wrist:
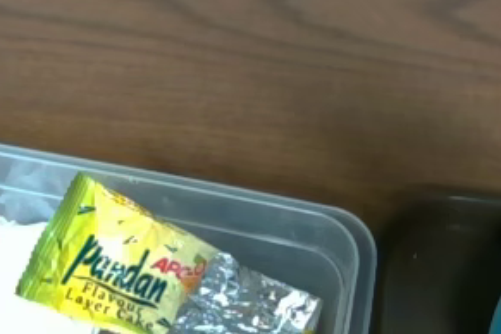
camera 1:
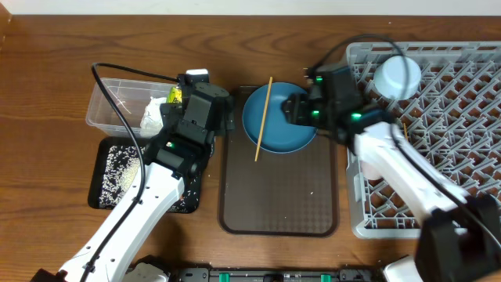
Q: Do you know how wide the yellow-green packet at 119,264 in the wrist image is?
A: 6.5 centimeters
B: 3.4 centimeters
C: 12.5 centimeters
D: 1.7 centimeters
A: A
